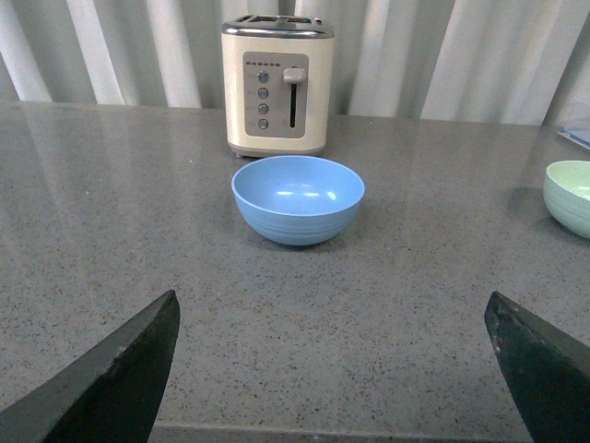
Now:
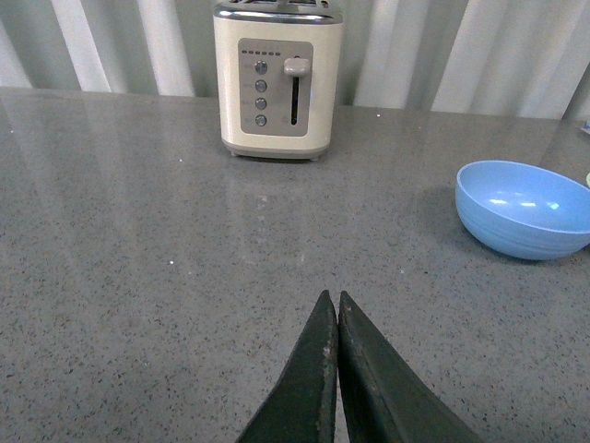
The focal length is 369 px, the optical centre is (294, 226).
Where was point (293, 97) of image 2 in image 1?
[292, 103]
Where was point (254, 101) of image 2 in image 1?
[257, 106]
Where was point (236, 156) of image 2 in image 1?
[240, 157]
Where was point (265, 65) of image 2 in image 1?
[266, 75]
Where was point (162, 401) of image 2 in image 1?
[183, 343]
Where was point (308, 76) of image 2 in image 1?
[304, 83]
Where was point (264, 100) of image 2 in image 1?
[265, 105]
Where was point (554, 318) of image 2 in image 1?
[519, 284]
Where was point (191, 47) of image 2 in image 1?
[198, 62]
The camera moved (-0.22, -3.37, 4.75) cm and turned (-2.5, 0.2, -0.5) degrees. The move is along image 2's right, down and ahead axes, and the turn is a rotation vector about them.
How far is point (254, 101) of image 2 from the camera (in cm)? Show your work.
Same point in image 1: (257, 106)
Lens distortion: small
With the camera's turn undone = (257, 106) rotated by (2.5, -0.2, 0.5) degrees = (256, 88)
Disparity in y = 88 - 101 = -13 px
Pixels from centre = 88 - 226 = -138 px
Depth = (focal length * move down - pixels from centre * move ahead) / disparity = (369 * (-3.37) - (-138) * 4.75) / (-13) = (-1243.53 - (-655.5)) / (-13) = -588.03 / (-13) = 45.2 cm
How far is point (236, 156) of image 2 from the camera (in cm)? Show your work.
Same point in image 1: (240, 157)
Lens distortion: small
With the camera's turn undone = (240, 157) rotated by (2.5, -0.2, 0.5) degrees = (239, 140)
Disparity in y = 140 - 156 = -16 px
Pixels from centre = 140 - 226 = -86 px
Depth = (focal length * move down - pixels from centre * move ahead) / disparity = (369 * (-3.37) - (-86) * 4.75) / (-16) = (-1243.53 - (-408.5)) / (-16) = -835.03 / (-16) = 52.2 cm
